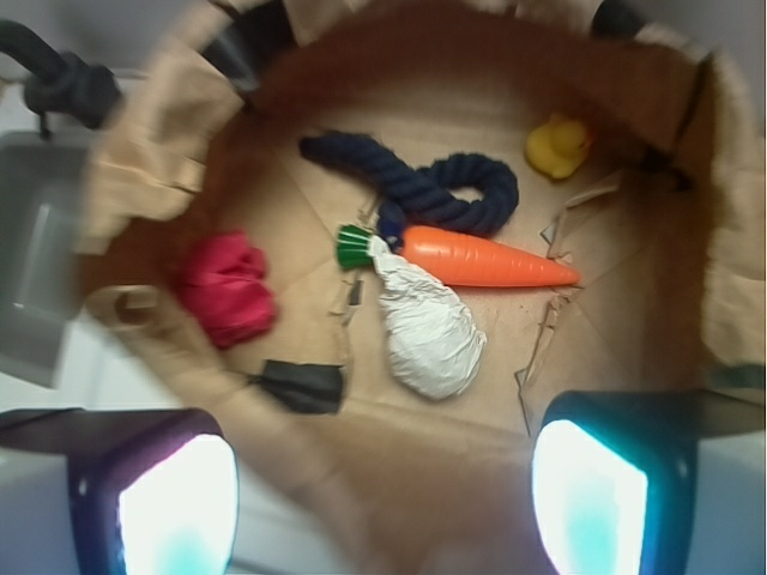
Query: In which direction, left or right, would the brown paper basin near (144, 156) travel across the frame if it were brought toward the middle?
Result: right
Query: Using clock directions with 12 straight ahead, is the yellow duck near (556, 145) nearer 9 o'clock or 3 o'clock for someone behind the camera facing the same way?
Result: 3 o'clock
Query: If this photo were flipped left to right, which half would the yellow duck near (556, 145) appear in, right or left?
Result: left
